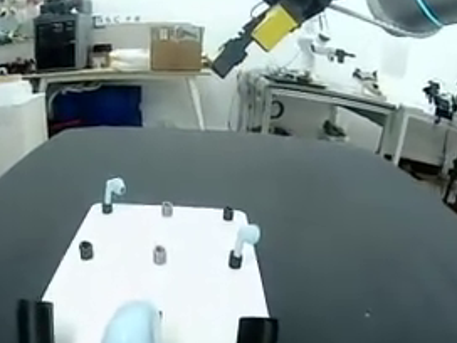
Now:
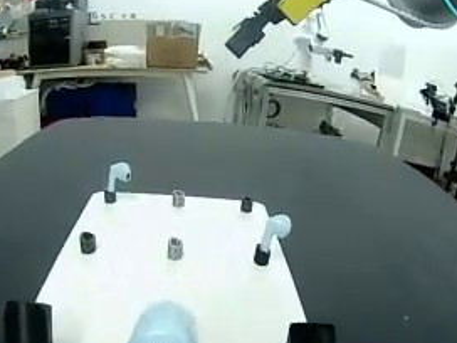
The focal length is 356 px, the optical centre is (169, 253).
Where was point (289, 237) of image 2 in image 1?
[262, 244]
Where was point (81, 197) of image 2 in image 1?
[82, 208]
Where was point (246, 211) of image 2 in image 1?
[227, 219]
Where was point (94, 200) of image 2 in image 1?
[93, 212]
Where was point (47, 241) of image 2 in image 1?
[52, 248]
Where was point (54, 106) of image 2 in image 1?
[61, 109]
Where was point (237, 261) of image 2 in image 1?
[214, 265]
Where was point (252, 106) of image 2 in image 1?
[256, 107]
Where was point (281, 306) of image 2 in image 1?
[247, 304]
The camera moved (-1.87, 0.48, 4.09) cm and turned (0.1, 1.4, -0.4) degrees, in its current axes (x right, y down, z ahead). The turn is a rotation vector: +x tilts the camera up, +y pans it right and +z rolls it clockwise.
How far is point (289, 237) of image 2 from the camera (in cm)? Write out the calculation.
Same point in image 1: (262, 244)
Lens distortion: too large to triangulate
Estimated depth ~ 28.9 cm
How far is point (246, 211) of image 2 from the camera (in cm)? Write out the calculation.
Same point in image 1: (227, 219)
Lens distortion: small
Without the rotation = (227, 219) rotated by (-0.1, -1.4, 0.4) degrees = (218, 220)
Shift in x = 218 - 246 = -28 px
Pixels from centre = 218 - 169 = 49 px
Depth = (focal length * move right - pixels from centre * move ahead) / shift = (356 * (-1.87) - 49 * 4.09) / (-28) = (-665.72 - 200.41) / (-28) = -866.13 / (-28) = 30.9 cm
